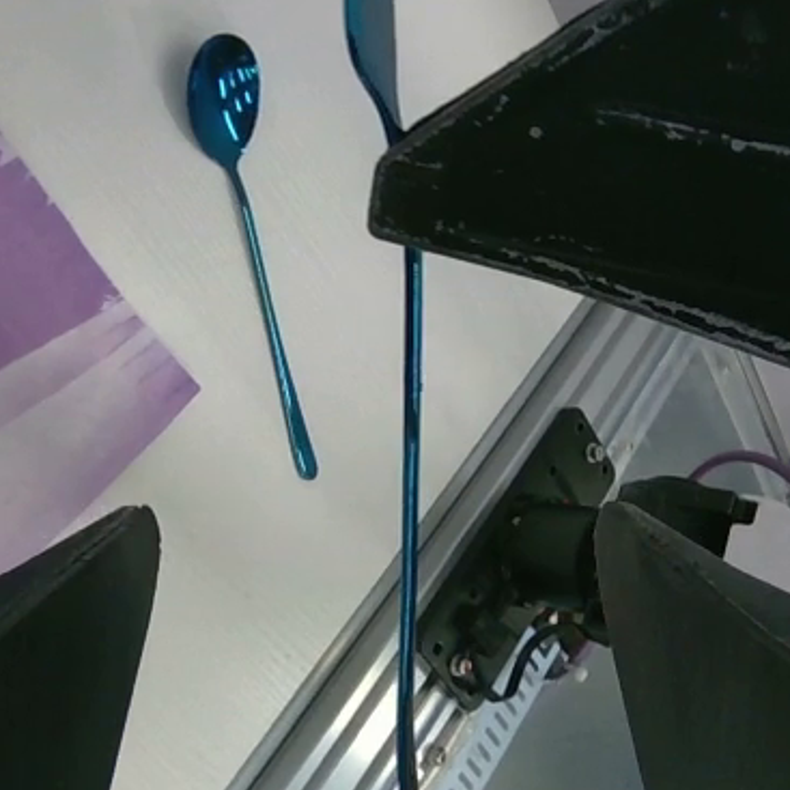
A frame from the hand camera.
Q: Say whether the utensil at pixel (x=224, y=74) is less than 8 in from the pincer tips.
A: No
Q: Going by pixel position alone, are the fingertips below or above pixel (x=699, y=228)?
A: Below
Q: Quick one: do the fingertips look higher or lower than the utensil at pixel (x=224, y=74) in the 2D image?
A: Lower
